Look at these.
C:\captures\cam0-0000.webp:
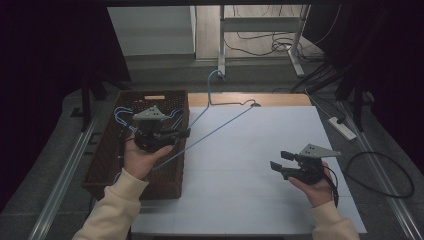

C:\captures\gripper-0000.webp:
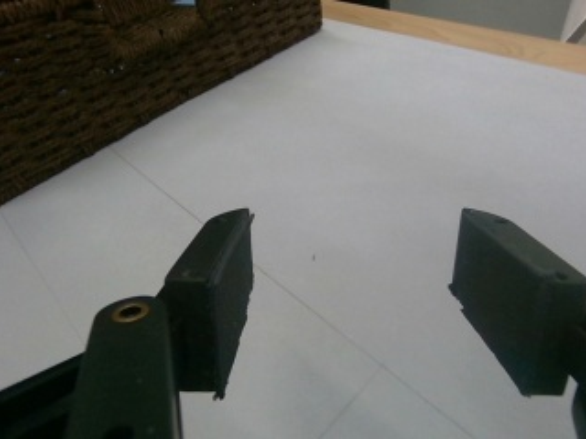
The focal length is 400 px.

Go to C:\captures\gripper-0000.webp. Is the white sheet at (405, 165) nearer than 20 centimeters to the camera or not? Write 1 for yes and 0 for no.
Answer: 0
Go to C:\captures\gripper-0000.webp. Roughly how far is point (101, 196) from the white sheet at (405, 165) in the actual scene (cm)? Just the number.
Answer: 22.0
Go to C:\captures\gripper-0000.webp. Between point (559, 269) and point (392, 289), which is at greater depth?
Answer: point (392, 289)
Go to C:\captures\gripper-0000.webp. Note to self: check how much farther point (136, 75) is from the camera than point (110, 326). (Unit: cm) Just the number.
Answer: 27.7
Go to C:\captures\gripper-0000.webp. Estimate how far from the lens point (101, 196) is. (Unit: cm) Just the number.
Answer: 30.0
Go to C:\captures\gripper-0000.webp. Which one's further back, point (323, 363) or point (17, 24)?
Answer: point (17, 24)
